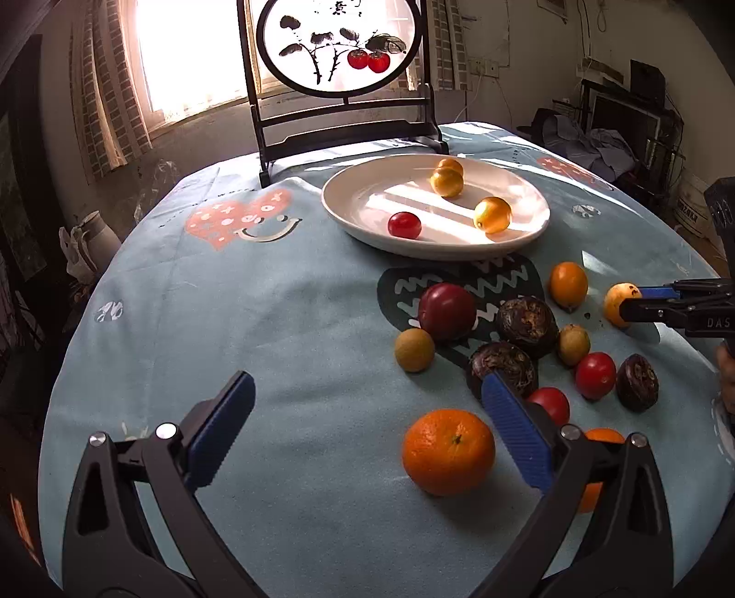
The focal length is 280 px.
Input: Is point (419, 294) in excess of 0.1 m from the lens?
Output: Yes.
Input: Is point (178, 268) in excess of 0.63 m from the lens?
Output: No.
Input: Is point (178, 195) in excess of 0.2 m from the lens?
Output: Yes.
